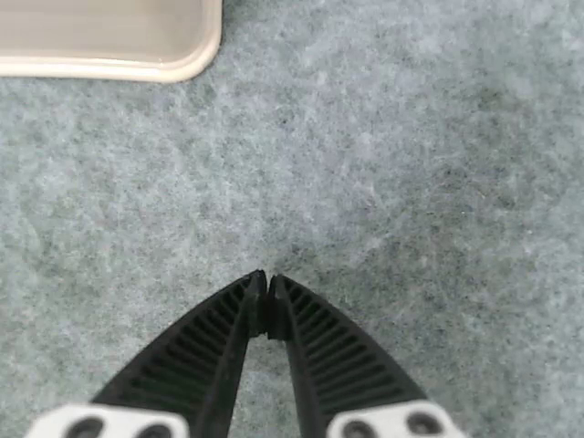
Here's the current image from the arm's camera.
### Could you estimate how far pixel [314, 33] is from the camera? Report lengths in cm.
14.9 cm.

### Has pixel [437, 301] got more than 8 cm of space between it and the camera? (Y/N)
Y.

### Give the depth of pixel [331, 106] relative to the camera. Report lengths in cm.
14.8 cm.

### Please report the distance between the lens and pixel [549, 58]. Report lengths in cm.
15.0 cm.

